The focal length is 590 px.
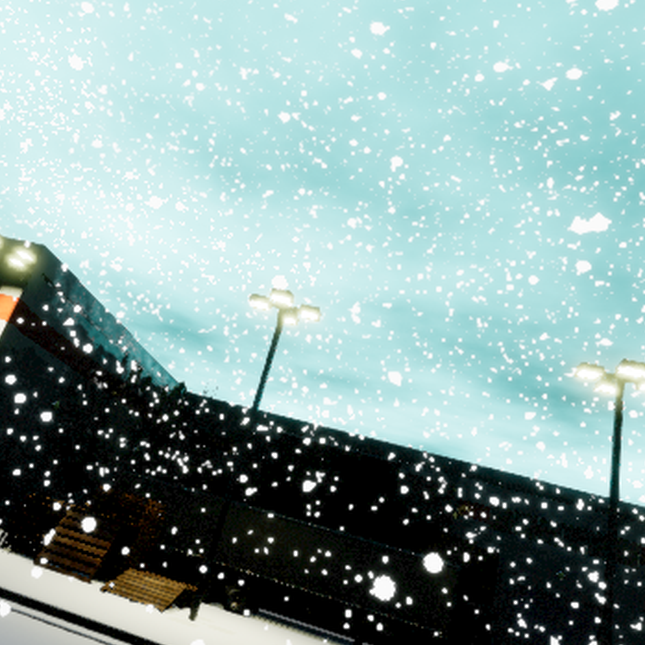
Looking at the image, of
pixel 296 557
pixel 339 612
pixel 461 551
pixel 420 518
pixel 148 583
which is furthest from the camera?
pixel 420 518

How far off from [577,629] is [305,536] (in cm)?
2220

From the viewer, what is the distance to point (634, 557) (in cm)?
3884

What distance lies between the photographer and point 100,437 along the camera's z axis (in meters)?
32.3

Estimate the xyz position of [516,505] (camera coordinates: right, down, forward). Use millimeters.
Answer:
(12464, 11887, 40154)

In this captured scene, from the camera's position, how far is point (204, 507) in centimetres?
2610

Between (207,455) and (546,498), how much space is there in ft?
75.1

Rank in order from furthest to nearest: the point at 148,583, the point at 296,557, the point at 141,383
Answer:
1. the point at 141,383
2. the point at 296,557
3. the point at 148,583

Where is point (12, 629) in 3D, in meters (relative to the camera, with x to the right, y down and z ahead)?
(-5.88, 5.77, 11.08)

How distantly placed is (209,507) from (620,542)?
2749 cm

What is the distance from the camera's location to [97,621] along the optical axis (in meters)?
12.7

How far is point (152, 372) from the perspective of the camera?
1464 inches

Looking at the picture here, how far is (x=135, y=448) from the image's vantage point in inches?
1477

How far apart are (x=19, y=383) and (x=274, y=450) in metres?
14.5

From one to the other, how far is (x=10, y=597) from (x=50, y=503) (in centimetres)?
820

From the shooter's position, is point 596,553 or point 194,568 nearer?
point 194,568

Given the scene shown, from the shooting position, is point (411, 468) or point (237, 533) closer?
point (237, 533)

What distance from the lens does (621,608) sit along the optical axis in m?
37.7

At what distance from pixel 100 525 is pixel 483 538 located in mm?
27895

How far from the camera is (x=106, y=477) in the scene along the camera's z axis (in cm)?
3454

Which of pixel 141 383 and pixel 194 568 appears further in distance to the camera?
pixel 141 383

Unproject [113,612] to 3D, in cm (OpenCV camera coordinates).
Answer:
(-506, 694, 1425)

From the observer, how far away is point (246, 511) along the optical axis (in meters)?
26.0
